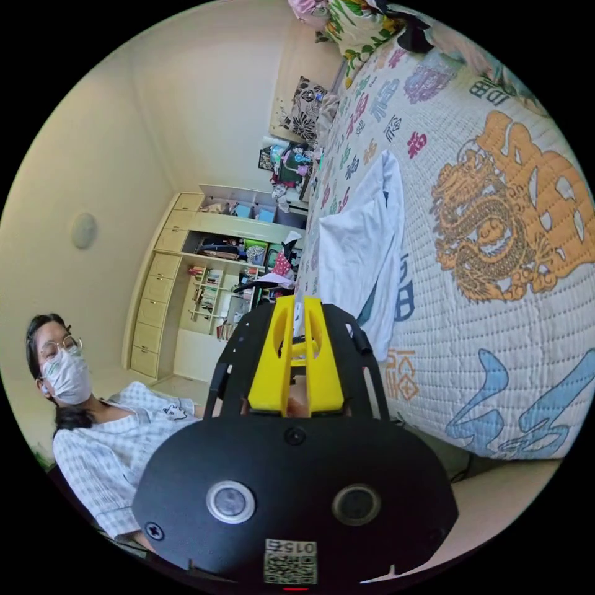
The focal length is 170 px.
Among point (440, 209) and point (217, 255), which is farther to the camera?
point (217, 255)

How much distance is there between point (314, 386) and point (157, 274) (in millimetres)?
3100

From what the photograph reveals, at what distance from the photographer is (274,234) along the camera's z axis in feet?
8.414

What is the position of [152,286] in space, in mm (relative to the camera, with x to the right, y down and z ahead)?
(-2283, -248, 2143)

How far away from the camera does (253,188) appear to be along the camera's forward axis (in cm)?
236.9

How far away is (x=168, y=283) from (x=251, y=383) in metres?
2.924

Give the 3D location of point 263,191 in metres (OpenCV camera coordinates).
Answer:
(-0.556, -1.718, 2.380)

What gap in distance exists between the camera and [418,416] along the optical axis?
121 mm

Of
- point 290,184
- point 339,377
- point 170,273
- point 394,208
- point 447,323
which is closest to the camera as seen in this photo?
point 339,377

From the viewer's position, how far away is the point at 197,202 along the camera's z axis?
241.5 cm

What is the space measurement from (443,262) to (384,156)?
0.237 metres

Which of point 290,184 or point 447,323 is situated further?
point 290,184

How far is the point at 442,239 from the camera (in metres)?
0.127

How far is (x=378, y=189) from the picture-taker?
0.244 meters

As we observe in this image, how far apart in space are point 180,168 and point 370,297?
10.691ft

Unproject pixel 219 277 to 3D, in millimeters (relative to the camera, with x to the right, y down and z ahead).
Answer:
(-1341, -415, 2744)

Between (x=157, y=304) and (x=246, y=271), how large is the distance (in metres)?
1.499

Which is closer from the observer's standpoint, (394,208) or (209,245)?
(394,208)

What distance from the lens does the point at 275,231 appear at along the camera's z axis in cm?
257.6

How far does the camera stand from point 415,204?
0.533 feet

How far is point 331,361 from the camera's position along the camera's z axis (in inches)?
2.92

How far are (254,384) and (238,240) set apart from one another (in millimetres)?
2917

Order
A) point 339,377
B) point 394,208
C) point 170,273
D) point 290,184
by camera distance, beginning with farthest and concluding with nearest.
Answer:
point 170,273 → point 290,184 → point 394,208 → point 339,377
